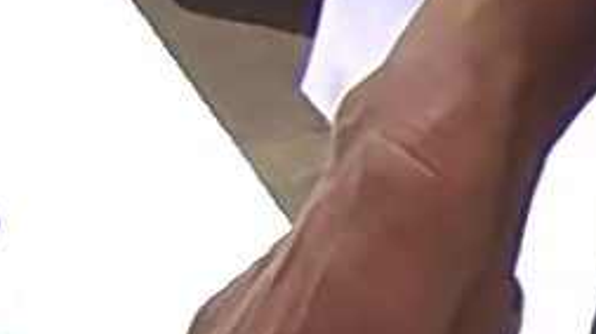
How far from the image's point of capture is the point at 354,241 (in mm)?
307

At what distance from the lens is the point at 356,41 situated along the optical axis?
1.737 meters

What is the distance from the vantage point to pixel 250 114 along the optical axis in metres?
1.738

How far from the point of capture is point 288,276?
320mm

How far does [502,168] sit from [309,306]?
52 mm

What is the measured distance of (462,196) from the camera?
0.300 metres

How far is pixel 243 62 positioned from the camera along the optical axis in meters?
1.805

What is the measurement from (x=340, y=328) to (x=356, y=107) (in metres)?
0.052

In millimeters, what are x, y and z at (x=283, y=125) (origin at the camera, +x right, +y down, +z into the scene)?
(-17, -51, 1724)

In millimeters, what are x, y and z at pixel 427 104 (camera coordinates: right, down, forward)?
(28, -14, 311)

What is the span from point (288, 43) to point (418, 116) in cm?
153.9

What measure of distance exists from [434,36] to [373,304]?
65mm

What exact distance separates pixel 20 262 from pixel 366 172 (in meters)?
0.237

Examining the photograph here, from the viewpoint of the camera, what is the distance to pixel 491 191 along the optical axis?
0.986 feet

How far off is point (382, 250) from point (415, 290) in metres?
0.011

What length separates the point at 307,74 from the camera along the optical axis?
1748 millimetres

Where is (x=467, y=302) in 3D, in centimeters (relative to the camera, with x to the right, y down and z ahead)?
(3.6, 2.9, 30.1)

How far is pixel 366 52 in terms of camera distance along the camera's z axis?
67.50 inches
